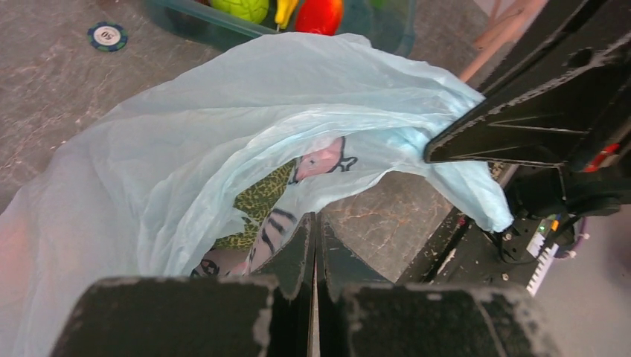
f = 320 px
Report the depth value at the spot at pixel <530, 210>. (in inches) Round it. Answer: 18 in or so.
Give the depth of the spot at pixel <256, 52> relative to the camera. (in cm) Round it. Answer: 20 cm.
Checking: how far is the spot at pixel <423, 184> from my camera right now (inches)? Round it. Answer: 17 in from the camera.
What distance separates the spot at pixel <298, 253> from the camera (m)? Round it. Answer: Somewhere near 0.10 m.
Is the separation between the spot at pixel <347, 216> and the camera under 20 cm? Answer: no
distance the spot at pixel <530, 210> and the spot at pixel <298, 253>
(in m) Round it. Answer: 0.47 m or so.
